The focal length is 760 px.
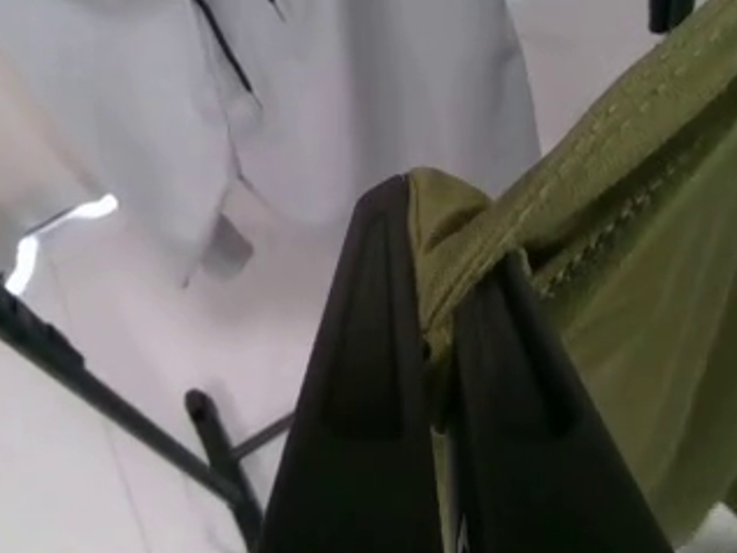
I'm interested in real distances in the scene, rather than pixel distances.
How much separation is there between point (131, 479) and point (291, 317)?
353 millimetres

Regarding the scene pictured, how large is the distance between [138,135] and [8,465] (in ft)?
2.65

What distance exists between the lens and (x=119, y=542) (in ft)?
3.69

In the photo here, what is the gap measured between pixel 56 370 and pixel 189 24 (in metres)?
0.36

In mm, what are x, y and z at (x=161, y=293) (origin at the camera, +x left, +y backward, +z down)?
(370, -1341, 31)

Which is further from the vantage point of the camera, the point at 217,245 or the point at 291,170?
the point at 217,245

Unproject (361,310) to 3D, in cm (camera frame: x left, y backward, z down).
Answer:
(0.1, -8.5, 0.4)

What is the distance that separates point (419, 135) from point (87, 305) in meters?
1.01

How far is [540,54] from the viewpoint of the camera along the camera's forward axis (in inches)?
57.52

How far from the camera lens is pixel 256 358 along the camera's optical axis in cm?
122.5

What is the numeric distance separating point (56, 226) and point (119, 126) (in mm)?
876

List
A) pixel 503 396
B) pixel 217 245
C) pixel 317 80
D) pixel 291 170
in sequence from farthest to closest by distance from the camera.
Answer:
pixel 217 245 → pixel 291 170 → pixel 317 80 → pixel 503 396

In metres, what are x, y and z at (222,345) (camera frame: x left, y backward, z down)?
(0.244, -1.254, 0.113)

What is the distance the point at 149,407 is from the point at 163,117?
70.5 centimetres

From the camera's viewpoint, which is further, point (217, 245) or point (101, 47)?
point (217, 245)

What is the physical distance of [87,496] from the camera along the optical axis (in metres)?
1.18

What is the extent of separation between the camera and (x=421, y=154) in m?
0.55

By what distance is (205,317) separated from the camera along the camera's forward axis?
1295mm

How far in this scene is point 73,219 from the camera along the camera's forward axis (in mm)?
1460

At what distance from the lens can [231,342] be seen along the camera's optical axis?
4.108 feet

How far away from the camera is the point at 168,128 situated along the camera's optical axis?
2.109ft

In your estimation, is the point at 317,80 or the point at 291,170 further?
the point at 291,170

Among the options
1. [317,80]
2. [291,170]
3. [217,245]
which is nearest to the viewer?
[317,80]
